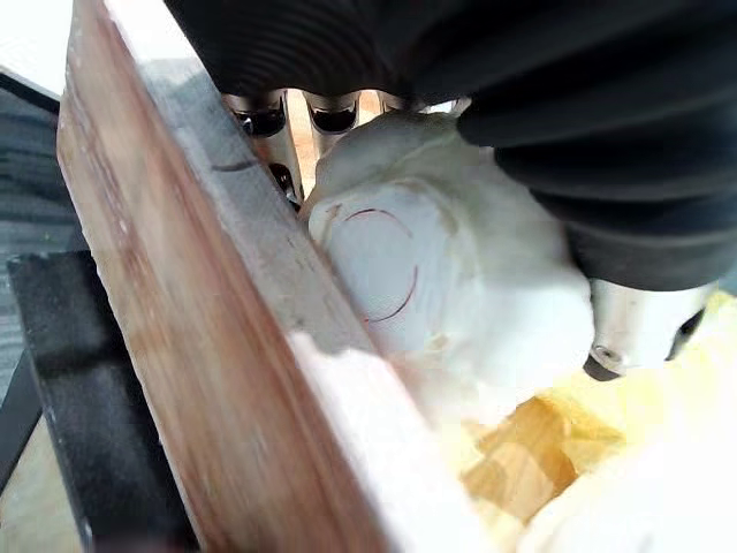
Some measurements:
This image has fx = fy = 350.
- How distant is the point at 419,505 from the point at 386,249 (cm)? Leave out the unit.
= 4.7
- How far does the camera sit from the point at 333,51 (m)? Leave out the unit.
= 0.074
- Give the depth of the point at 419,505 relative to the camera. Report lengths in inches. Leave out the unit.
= 2.4
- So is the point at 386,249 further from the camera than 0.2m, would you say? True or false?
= False.
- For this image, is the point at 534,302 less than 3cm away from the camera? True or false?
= False.
